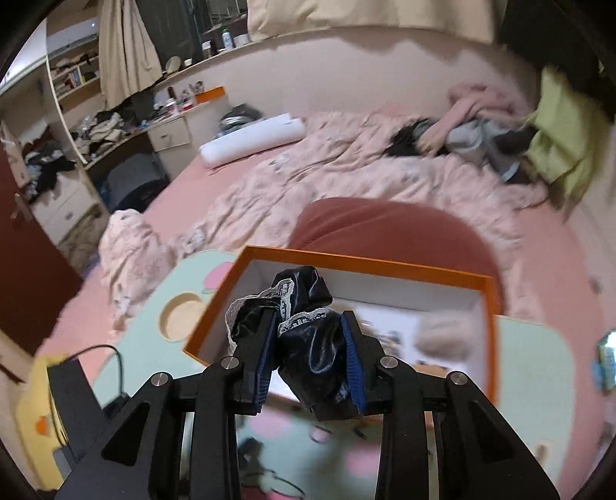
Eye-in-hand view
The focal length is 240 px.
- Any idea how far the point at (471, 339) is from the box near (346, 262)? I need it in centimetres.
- 13.4 cm
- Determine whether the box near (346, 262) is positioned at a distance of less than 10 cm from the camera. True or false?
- false
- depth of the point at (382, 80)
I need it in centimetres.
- 81.7 cm
